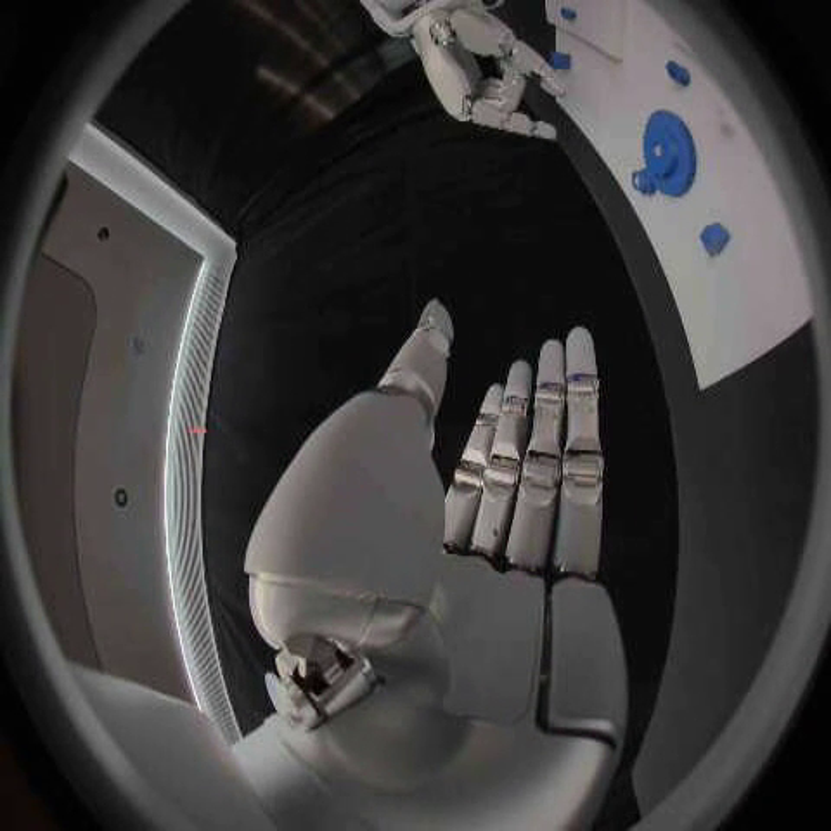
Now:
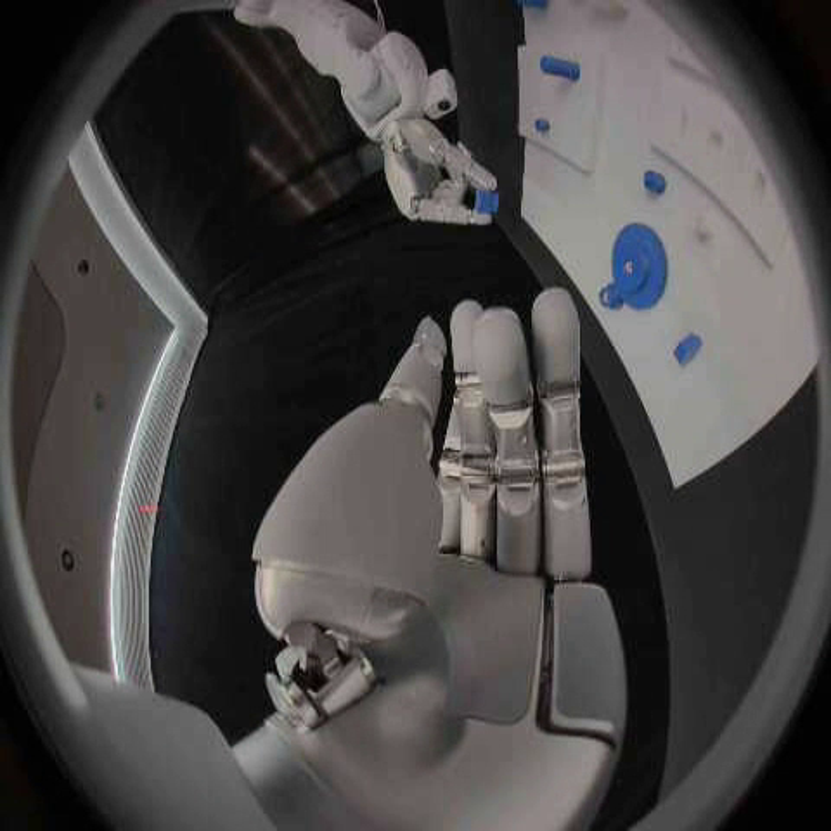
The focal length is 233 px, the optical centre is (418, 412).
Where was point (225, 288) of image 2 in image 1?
[250, 209]
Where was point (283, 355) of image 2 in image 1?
[314, 262]
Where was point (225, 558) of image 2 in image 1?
[270, 459]
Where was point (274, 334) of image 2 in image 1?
[304, 245]
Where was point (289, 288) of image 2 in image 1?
[315, 198]
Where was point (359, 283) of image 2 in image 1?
[387, 182]
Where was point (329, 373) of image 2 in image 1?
[362, 272]
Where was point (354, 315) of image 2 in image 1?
[384, 214]
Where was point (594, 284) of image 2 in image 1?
[626, 167]
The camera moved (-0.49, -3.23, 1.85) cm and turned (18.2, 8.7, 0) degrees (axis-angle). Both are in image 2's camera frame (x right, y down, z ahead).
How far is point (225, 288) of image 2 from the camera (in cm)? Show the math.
Match in image 1: (250, 209)
Lens distortion: too large to triangulate
Estimated depth ≈ 97.3 cm
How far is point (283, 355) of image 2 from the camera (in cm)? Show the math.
Match in image 1: (314, 262)
Lens distortion: too large to triangulate
Estimated depth ≈ 78.8 cm
